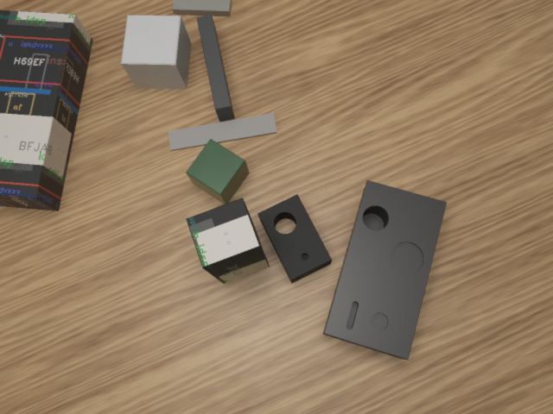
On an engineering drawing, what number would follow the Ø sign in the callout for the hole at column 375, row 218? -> around 1.0 in
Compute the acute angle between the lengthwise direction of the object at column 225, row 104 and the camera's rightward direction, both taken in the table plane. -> around 78 degrees
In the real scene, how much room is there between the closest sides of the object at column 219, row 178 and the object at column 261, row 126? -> around 0.4 in
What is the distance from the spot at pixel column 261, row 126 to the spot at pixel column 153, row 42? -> around 5.7 in
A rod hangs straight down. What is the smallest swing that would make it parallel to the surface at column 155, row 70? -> around 0 degrees
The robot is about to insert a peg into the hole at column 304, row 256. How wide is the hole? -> around 0.3 in
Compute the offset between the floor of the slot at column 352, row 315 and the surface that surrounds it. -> around 0.5 in
